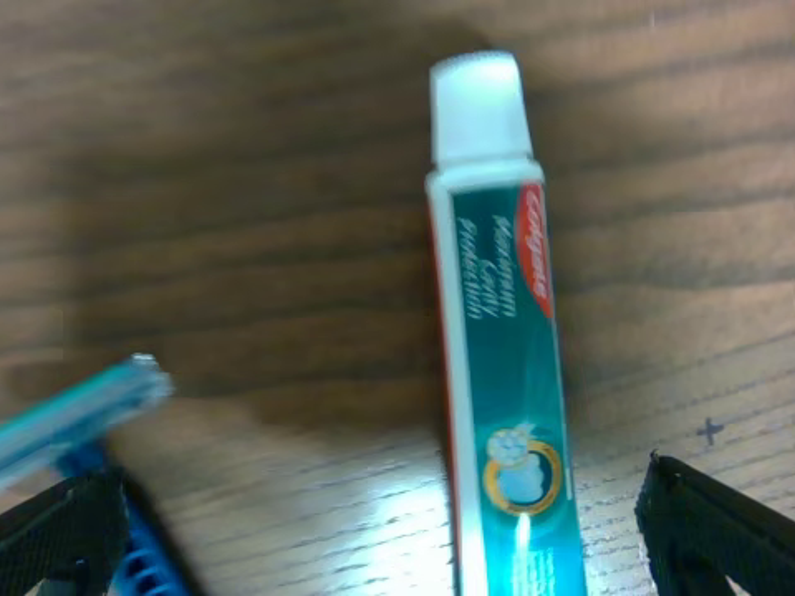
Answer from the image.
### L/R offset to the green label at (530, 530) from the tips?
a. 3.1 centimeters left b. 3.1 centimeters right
b

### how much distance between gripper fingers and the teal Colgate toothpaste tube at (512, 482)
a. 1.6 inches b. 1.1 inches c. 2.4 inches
b

